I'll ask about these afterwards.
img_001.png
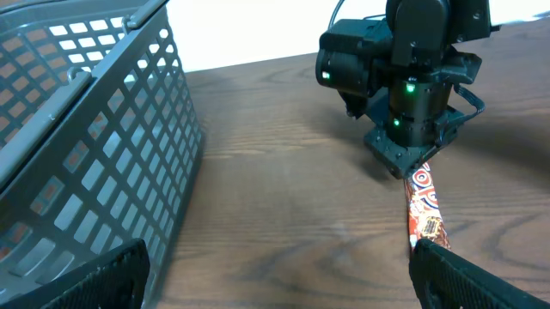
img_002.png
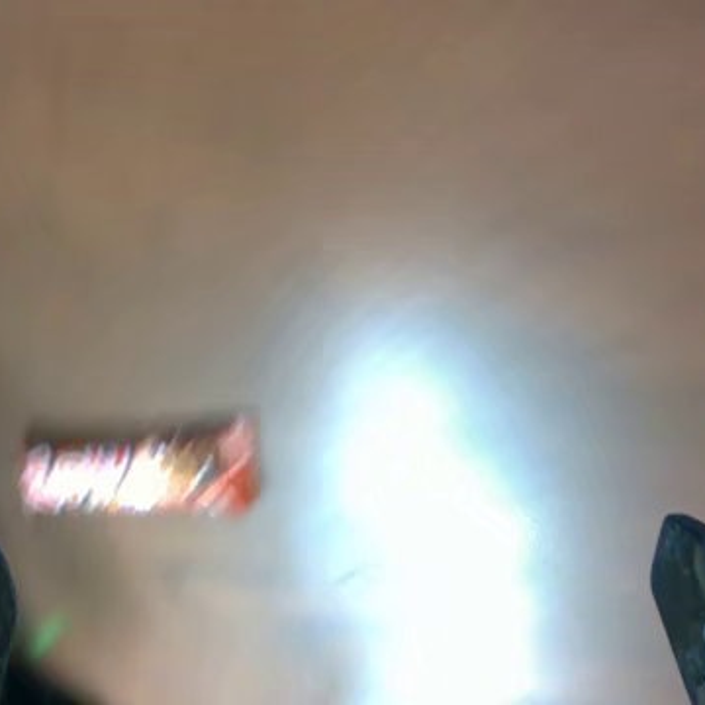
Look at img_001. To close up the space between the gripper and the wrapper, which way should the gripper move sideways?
Right.
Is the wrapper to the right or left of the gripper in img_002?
Left.
